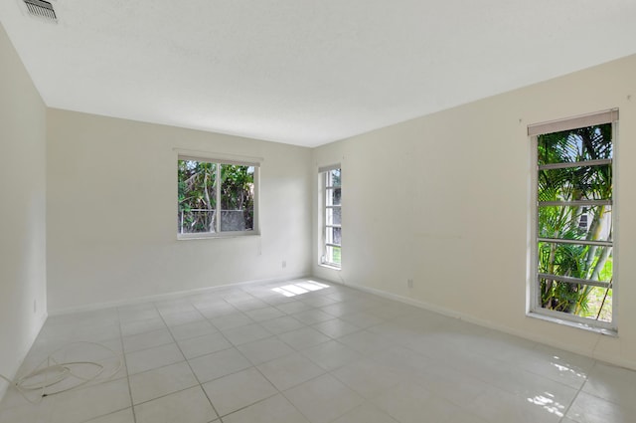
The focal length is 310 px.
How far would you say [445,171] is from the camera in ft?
12.6

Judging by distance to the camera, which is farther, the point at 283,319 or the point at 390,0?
the point at 283,319

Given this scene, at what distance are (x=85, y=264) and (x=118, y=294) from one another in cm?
57

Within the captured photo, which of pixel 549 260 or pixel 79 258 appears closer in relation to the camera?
pixel 549 260

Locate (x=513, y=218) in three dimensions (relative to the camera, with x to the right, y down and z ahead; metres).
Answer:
(2.06, 0.07, 3.21)

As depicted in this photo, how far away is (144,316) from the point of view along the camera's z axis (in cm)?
379

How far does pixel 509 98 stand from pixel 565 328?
7.72ft

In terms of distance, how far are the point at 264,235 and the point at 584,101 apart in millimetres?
4594

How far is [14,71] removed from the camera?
8.00 feet

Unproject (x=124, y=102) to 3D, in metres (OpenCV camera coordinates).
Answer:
(-2.27, -1.28, 3.58)

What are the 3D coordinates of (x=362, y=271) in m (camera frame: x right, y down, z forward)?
(0.73, 0.98, 5.02)

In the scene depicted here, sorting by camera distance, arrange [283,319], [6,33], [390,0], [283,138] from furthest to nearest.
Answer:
[283,138], [283,319], [6,33], [390,0]

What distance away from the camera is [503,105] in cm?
329

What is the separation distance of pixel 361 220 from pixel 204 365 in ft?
10.5

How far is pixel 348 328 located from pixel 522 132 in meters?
2.76

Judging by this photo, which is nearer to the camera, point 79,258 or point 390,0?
point 390,0

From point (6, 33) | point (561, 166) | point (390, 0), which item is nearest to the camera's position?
point (390, 0)

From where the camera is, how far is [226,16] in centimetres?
204

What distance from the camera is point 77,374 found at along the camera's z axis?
243 cm

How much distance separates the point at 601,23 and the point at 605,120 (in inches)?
36.3

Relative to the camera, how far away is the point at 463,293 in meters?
3.63

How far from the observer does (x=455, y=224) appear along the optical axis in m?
3.73

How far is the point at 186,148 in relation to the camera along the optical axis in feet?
15.4
